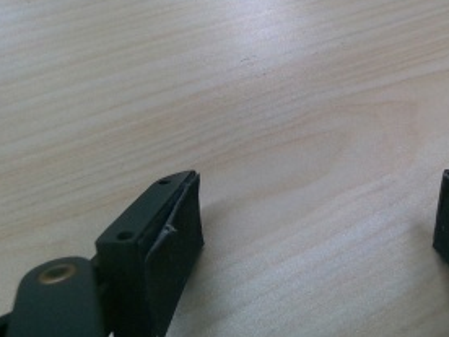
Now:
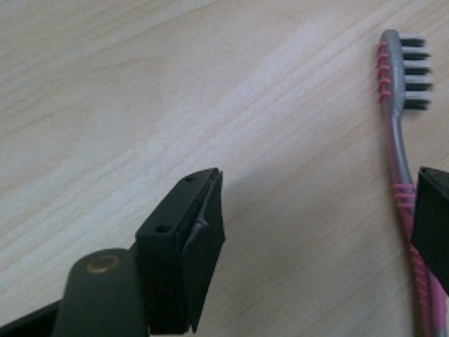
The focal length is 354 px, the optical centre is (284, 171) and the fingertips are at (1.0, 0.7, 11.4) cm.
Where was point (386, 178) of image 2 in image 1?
out of view
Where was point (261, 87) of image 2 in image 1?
out of view
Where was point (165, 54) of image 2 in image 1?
[418, 100]
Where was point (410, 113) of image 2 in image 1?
out of view
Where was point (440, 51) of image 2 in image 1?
out of view
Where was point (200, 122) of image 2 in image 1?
out of view
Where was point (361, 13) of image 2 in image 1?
out of view
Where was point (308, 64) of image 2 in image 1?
out of view
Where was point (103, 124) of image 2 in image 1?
[361, 149]
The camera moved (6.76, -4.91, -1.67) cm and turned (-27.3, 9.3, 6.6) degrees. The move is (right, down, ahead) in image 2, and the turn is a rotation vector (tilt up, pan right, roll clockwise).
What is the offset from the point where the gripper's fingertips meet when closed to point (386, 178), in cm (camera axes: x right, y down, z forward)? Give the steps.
In image 1: out of view, so can't triangulate
Depth: about 13.7 cm
Right of the camera = (x - centre x) * depth / focal length = (386 - 284) * 13.7 / 354 = 3.9 cm
Down from the camera = (y - centre y) * depth / focal length = (178 - 171) * 13.7 / 354 = 0.3 cm
Offset = (right, down, depth) - fingertips = (3.9, 0.3, 13.7) - (1.0, 0.7, 11.4) = (2.9, -0.4, 2.3) cm
Between the fingers? no
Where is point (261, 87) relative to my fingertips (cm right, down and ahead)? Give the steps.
In image 1: out of view, so can't triangulate
Depth: about 13.3 cm
Right of the camera = (x - centre x) * depth / focal length = (261 - 284) * 13.3 / 354 = -0.9 cm
Down from the camera = (y - centre y) * depth / focal length = (87 - 171) * 13.3 / 354 = -3.2 cm
Offset = (right, down, depth) - fingertips = (-0.9, -3.2, 13.3) - (1.0, 0.7, 11.4) = (-1.9, -3.9, 1.9) cm
Between the fingers? no
